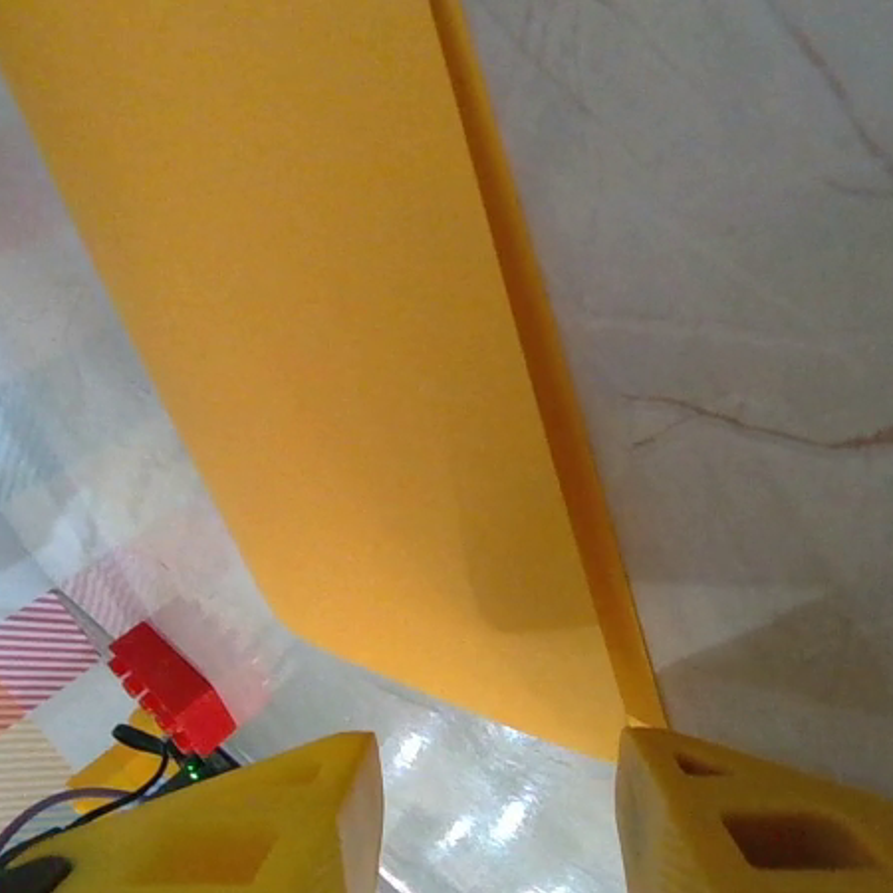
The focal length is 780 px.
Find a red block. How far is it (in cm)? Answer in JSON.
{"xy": [151, 669], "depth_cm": 34.5}
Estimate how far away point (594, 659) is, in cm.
9.6
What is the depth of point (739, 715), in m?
0.083
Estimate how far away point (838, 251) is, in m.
0.048
